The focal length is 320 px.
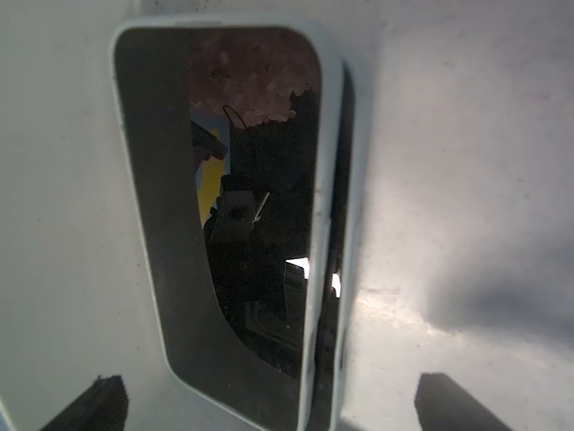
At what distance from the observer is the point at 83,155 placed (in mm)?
102

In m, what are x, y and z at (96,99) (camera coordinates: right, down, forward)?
(-0.064, -0.036, 0.102)

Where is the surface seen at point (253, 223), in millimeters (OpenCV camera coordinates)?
(-13, 3, 118)

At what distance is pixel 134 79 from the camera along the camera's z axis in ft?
0.325

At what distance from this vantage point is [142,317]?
0.133 metres

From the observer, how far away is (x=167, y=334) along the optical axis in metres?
0.140

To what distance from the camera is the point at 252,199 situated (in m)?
0.115

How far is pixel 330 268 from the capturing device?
105 millimetres

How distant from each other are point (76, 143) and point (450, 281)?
12.4cm

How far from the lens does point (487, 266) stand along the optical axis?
0.093 meters

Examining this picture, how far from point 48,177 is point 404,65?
0.354 feet

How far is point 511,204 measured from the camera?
0.086 metres

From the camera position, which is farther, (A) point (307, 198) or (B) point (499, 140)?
(A) point (307, 198)

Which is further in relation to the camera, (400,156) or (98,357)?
(98,357)

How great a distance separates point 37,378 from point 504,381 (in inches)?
6.00

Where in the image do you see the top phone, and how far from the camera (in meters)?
(228, 222), 0.123 meters

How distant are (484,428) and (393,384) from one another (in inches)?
1.73

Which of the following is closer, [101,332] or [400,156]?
[400,156]
